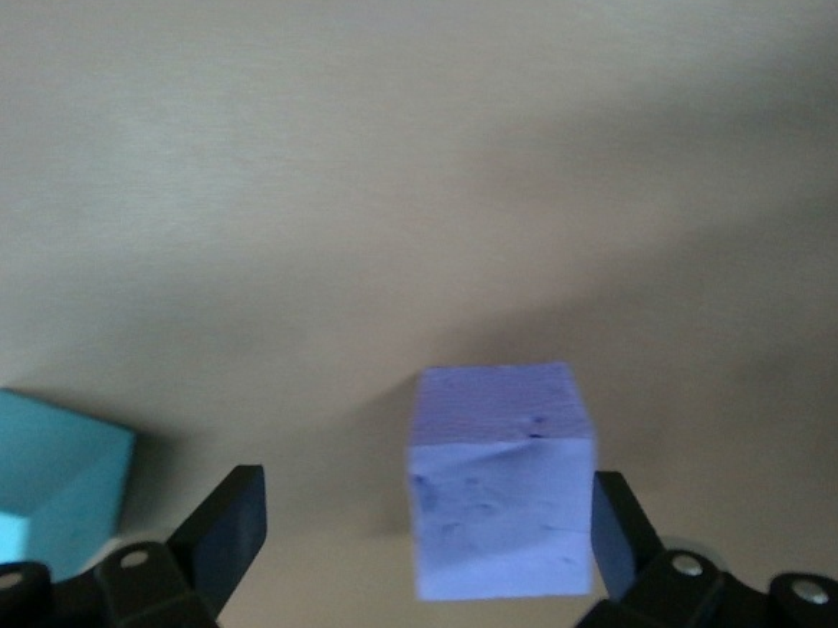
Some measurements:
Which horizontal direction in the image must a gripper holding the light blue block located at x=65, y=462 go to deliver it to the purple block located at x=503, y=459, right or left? Right.
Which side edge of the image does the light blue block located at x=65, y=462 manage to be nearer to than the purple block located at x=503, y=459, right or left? Left.
